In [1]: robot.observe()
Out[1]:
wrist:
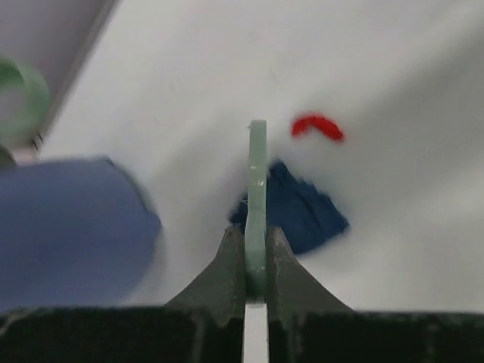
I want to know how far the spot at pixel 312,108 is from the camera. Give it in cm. 31.8cm
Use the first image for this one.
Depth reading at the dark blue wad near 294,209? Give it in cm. 35.1cm
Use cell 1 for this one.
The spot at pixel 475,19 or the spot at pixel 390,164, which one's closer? The spot at pixel 475,19
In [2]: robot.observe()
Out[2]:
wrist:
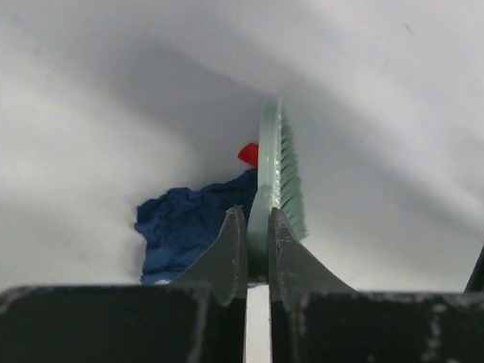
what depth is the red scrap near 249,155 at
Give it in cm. 29.3cm
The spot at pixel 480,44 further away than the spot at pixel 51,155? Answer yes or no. Yes
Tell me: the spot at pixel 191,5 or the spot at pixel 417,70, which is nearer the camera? The spot at pixel 191,5
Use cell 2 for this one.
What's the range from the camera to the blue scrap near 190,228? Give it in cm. 28.3cm
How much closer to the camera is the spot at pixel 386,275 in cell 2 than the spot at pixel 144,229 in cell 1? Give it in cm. 15.1cm
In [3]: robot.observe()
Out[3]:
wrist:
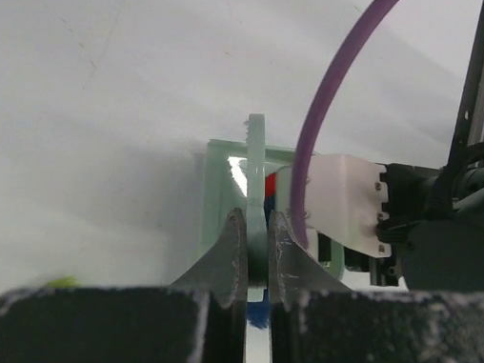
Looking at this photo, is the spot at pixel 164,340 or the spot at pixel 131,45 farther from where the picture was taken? The spot at pixel 131,45
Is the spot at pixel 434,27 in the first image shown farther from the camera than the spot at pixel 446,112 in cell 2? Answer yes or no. No
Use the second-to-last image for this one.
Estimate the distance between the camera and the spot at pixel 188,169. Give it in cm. 28.4cm
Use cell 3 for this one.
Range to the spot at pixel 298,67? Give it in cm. 39.2cm
